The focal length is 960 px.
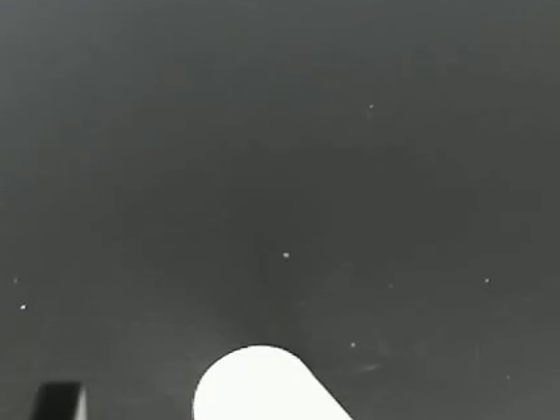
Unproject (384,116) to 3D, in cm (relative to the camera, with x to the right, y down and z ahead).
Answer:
(4.4, -4.0, 43.1)

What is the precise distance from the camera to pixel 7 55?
38.2cm

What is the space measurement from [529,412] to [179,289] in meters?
0.199

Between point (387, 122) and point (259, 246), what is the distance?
0.253 feet

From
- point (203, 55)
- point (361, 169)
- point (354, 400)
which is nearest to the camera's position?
point (203, 55)

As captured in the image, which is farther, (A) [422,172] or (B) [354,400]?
(B) [354,400]

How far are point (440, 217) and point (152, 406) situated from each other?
0.160 meters

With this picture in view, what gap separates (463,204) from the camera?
0.455m

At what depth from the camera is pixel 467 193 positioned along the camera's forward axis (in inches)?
17.86

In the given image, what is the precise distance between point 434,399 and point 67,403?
365 millimetres

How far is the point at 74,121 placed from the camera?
39.7 cm

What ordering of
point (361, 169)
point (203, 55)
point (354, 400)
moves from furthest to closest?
point (354, 400) > point (361, 169) > point (203, 55)

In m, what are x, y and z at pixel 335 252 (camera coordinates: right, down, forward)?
(0.025, 0.020, 0.447)

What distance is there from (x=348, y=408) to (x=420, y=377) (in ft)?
0.127

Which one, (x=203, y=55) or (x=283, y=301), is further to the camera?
(x=283, y=301)

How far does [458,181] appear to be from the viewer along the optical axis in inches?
17.74

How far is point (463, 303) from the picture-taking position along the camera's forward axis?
18.61 inches

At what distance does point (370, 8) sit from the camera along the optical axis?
41.4 centimetres

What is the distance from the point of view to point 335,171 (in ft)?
1.422

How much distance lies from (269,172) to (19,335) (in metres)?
0.134

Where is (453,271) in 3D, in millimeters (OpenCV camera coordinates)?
(81, 30, 465)

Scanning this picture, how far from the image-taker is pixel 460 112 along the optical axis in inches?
17.31
